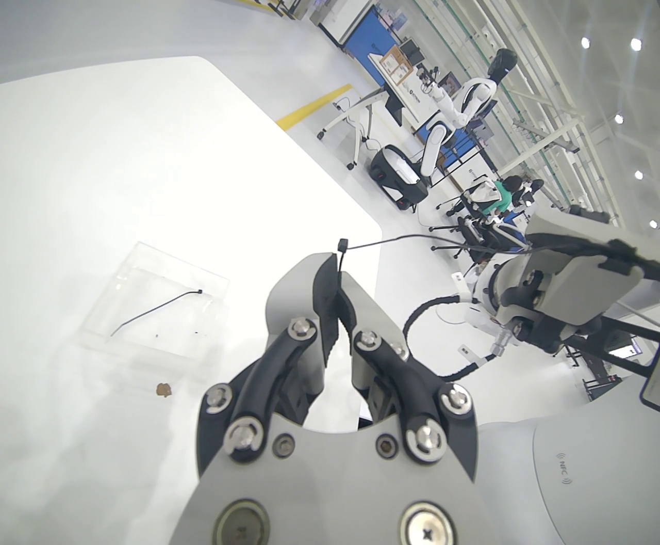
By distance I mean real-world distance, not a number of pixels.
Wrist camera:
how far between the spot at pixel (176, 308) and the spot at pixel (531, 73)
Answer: Just about 6.75 metres.
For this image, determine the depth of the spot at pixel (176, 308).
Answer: I'd estimate 0.26 metres.
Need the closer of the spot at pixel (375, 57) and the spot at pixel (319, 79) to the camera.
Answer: Should be the spot at pixel (375, 57).
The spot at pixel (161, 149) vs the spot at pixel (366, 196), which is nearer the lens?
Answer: Going with the spot at pixel (161, 149).
